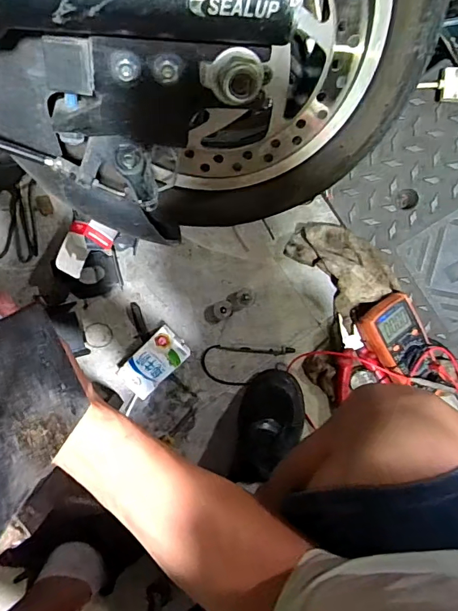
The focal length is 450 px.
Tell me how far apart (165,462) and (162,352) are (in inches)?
13.24

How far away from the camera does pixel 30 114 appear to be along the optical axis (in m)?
0.22

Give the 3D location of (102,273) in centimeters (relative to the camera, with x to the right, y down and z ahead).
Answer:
(-20.6, -5.2, 73.6)

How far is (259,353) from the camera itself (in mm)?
770

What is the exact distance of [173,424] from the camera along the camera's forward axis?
0.77m

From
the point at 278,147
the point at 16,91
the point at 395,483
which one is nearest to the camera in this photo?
the point at 16,91

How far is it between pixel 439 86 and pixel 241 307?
1.467 ft

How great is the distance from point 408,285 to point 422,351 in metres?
0.11

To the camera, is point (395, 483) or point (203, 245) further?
point (203, 245)

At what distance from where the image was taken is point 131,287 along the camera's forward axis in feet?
2.44

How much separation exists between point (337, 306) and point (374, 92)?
537 millimetres

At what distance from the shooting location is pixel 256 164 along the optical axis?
0.881 feet

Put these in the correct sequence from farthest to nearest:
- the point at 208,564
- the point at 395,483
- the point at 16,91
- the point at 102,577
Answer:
the point at 102,577 > the point at 208,564 > the point at 395,483 > the point at 16,91

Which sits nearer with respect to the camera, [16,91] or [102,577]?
[16,91]

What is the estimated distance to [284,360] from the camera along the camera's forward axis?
0.77 meters

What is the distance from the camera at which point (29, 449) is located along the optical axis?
0.838ft

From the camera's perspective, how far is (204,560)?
1.237 feet

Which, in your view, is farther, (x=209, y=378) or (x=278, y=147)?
(x=209, y=378)

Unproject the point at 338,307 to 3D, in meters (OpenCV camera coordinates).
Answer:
(0.187, 0.003, 0.773)

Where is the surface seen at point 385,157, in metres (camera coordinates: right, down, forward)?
(0.249, -0.235, 0.715)

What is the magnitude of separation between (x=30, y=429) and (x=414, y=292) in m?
0.67

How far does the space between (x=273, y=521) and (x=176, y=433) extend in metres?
0.40

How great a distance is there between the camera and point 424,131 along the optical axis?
0.70 metres
